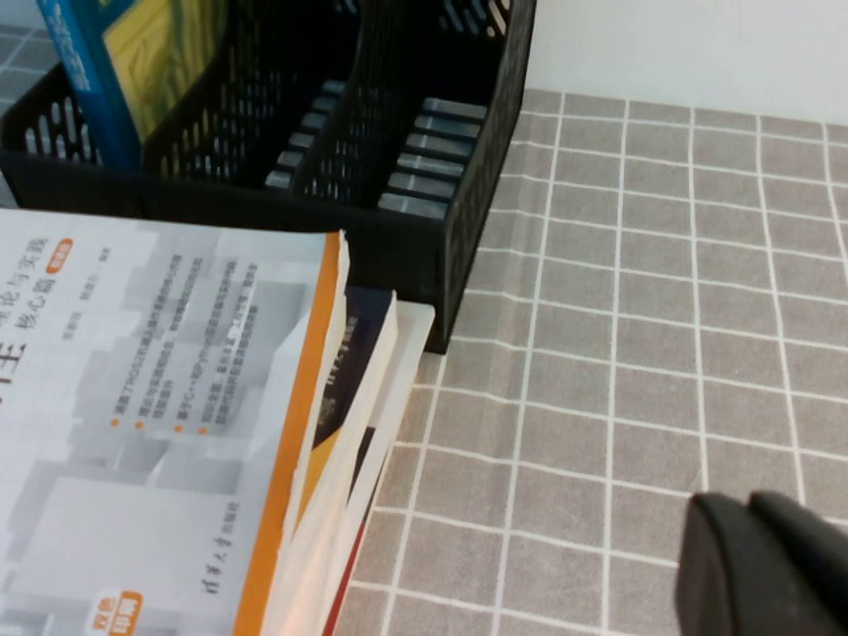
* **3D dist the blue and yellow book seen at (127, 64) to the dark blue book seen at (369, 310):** 240 mm.
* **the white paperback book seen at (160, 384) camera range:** 287 mm.
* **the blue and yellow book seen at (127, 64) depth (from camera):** 471 mm.
